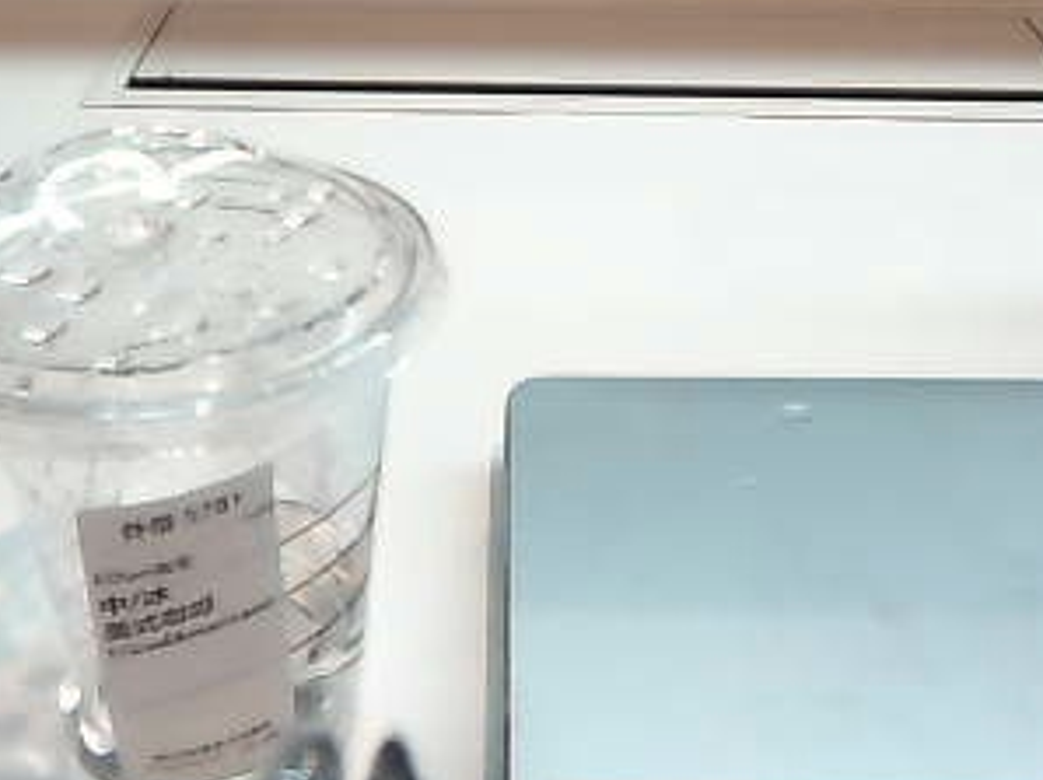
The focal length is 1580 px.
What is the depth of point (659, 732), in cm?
29.9
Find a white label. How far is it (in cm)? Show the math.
Position in the image: (183, 571)
Edge pixels: (97, 643), (281, 617)
Apparent size = √((281 − 97)² + (643 − 617)²) = 186 px
Real size ≈ 3.2 cm
Depth = focal length × real size / apparent size = 1580 × 3.2 / 186 = 27.2 cm
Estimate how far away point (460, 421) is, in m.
0.424
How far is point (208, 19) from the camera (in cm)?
69.6
